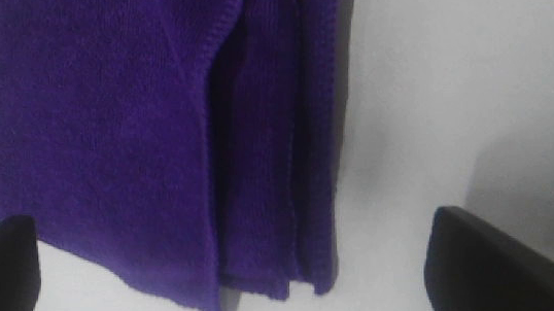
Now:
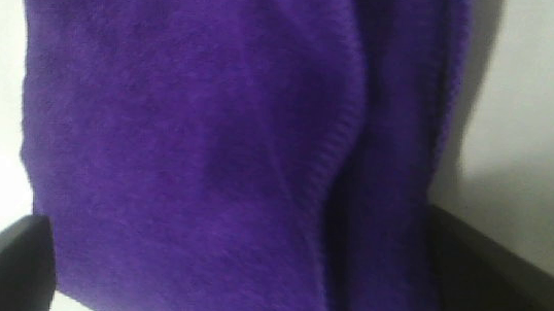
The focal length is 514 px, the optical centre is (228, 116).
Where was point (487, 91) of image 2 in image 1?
[353, 20]
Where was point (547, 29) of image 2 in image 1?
out of view
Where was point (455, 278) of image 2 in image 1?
on the gripper
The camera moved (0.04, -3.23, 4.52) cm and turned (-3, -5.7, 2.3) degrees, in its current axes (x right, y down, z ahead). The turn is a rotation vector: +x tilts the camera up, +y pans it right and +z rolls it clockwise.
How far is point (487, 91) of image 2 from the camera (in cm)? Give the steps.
In image 1: (353, 20)
Lens distortion: small
With the camera's turn undone = (353, 20) rotated by (3, 5.7, -2.3) degrees = (406, -18)
Disparity in y = -18 − 91 = -109 px
Pixels from centre = -18 − 116 = -134 px
Depth = (focal length × move down − pixels from centre × move ahead) / disparity = (514 × (-3.23) − (-134) × 4.52) / (-109) = (-1660.22 − (-605.68)) / (-109) = -1054.54 / (-109) = 9.7 cm
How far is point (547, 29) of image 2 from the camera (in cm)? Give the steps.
In image 1: out of view, so can't triangulate
Depth ≈ 9.1 cm
